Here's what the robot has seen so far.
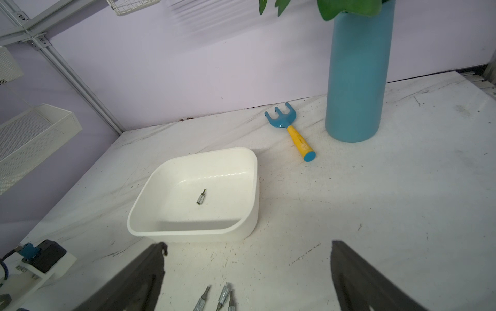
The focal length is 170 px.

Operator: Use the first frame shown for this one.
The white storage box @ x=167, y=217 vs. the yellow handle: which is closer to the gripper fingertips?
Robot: the yellow handle
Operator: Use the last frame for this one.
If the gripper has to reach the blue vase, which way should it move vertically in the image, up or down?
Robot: up
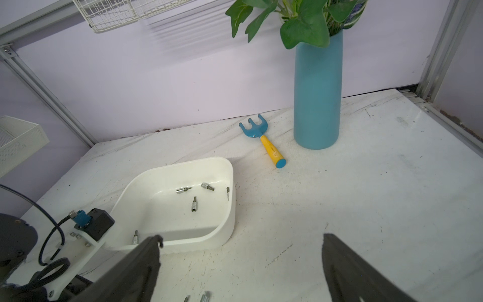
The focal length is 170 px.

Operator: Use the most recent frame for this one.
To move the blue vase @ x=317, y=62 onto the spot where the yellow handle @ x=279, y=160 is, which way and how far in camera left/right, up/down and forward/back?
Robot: left by 4.3 centimetres; down by 15.9 centimetres; forward by 8.8 centimetres
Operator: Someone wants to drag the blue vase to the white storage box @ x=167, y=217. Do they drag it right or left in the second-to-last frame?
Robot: left
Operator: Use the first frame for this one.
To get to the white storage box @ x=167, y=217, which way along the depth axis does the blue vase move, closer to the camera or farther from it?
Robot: farther
